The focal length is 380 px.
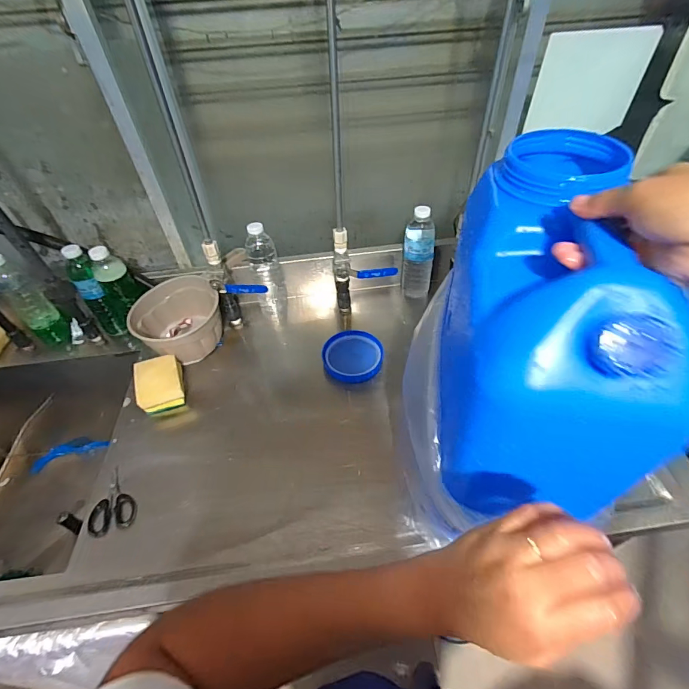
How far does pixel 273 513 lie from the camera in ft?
1.904

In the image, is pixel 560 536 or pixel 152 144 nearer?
pixel 560 536

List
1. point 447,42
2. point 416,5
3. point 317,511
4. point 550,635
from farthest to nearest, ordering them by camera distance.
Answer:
1. point 447,42
2. point 416,5
3. point 317,511
4. point 550,635

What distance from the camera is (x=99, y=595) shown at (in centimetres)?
51.9

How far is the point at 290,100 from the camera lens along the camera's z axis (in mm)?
869

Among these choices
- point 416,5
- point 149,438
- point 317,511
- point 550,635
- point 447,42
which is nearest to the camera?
point 550,635

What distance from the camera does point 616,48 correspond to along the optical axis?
2.213ft

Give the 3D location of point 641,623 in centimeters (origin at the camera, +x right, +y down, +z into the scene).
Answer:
(99.4, 93.4, 126.5)

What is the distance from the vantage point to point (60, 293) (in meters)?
0.763

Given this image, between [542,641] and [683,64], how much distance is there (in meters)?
0.978

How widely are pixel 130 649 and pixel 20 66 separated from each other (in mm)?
925

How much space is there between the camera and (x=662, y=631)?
1245 mm

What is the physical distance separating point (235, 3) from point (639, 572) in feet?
6.784

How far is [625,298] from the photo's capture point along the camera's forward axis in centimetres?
24.5

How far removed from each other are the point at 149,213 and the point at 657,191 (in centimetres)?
90.8

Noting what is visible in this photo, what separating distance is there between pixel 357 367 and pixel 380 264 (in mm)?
268

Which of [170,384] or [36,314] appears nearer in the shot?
[170,384]

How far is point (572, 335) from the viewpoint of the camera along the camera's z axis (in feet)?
0.831

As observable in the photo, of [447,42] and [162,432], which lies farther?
[447,42]

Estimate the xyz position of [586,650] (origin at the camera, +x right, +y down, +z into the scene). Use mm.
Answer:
(735, 929, 1148)

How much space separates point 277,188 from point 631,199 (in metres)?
0.802

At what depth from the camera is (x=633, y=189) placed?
242 millimetres

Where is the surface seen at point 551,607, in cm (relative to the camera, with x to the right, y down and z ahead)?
(12.1, 15.4, 22.0)
